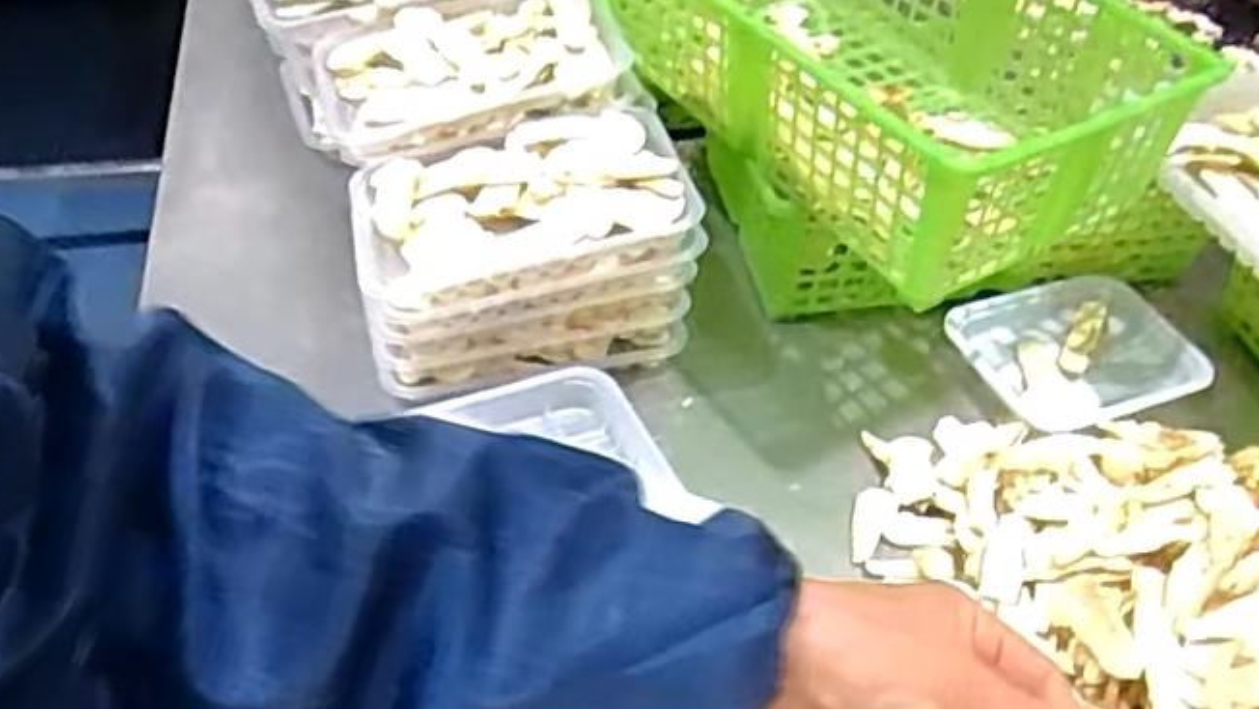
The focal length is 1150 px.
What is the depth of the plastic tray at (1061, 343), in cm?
74.0
